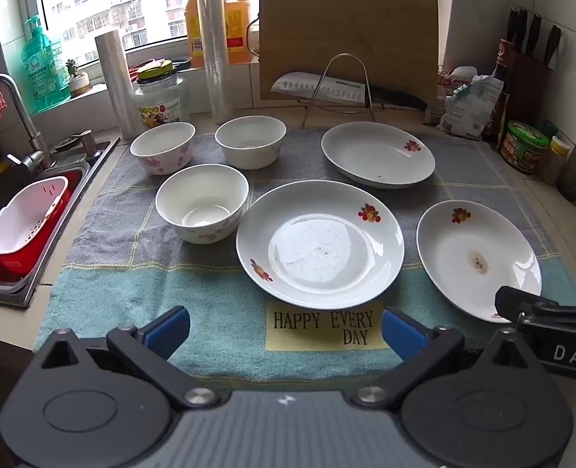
Depth reading at the spot at pixel <435, 215>? -> ~0.337 m.
Estimate the distance from the camera to the spot at pixel <38, 306>. -> ~0.279 m.
Quick one: depth of the spot at pixel <105, 88>? -> ~0.534 m.
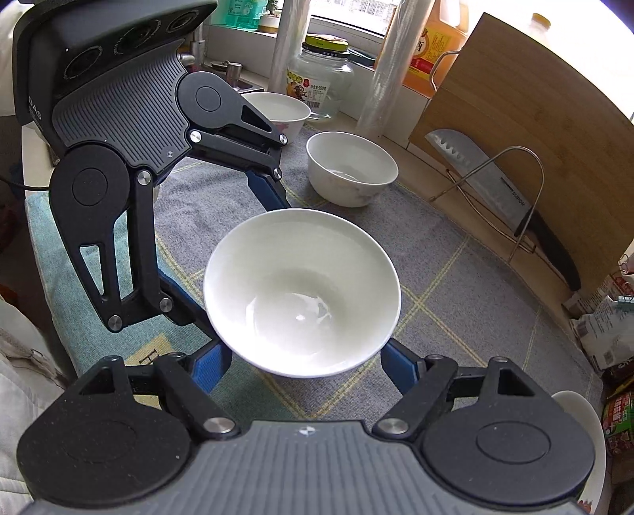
Depth reading at the spot at pixel <405, 404>? -> ~0.064 m.
Estimate the distance from the camera to the spot at pixel <253, 126>. -> ~0.170 m.
Quick one: depth of the spot at pixel <432, 261>? -> ~0.313 m.
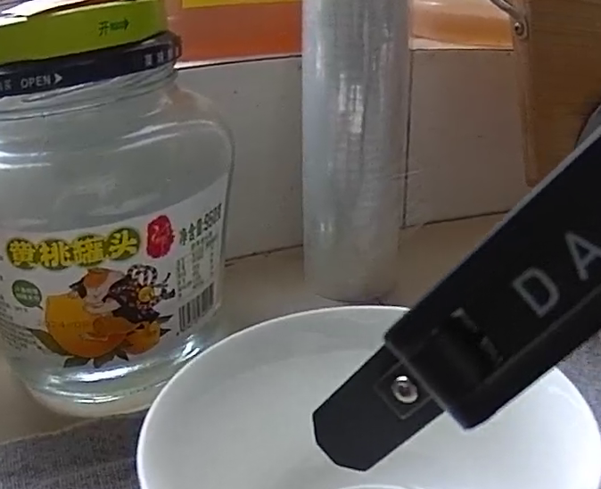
Depth reading at the spot at pixel <448, 359>? -> ~0.088 m.
Estimate the distance from the camera to the spot at pixel <514, 75>. -> ~0.388 m.
Quick one: depth of the spot at pixel <522, 299>? -> ~0.081 m.
